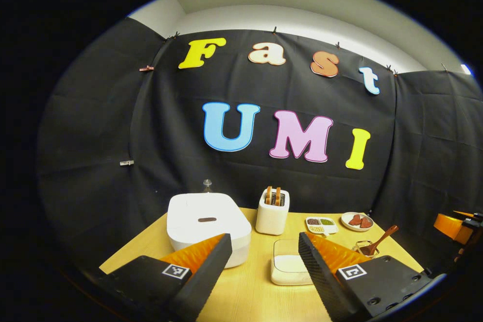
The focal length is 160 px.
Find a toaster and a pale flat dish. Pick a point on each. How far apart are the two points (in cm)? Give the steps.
Toaster: at (272, 212), depth ≈ 57.5 cm
Pale flat dish: at (289, 269), depth ≈ 38.1 cm
Offset across the image ≈ 16.9 cm
Depth offset = 57.5 − 38.1 = 19.4 cm
Straight-line distance = √(offset across the image² + depth offset²) = √(16.9² + 19.4²) = 25.7 cm
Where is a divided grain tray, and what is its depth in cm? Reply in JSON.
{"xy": [321, 224], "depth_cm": 67.7}
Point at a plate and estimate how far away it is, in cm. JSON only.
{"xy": [357, 222], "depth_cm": 69.3}
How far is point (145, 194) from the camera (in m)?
0.78
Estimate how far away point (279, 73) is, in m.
0.75
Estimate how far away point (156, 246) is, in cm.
38.3
